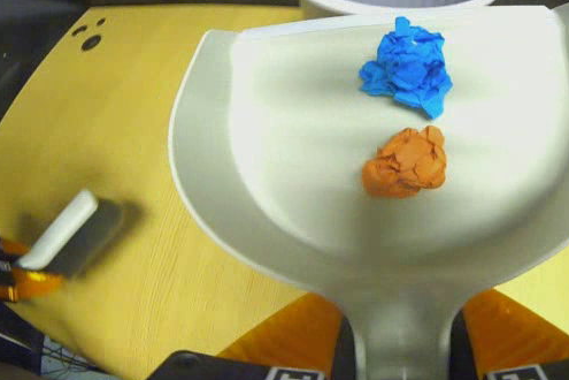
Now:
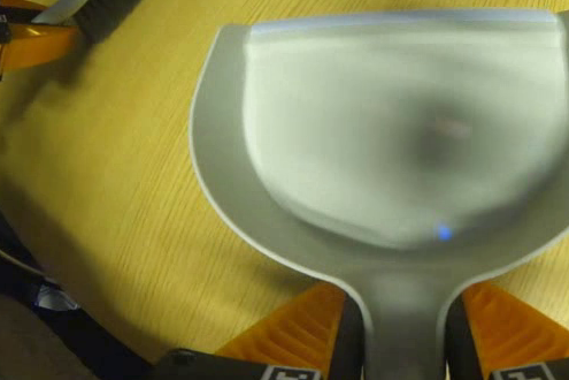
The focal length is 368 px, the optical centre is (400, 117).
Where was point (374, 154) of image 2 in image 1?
[225, 308]
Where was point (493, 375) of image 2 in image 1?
on the gripper
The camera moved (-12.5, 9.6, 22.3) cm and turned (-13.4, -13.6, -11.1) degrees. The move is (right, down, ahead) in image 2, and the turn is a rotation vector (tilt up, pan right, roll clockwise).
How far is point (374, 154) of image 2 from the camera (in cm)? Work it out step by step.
Same point in image 1: (225, 308)
Lens distortion: too large to triangulate
Depth by eye ≈ 17.1 cm
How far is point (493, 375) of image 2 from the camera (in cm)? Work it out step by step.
Same point in image 1: it moves with the camera, so can't triangulate
Depth by eye ≈ 6.6 cm
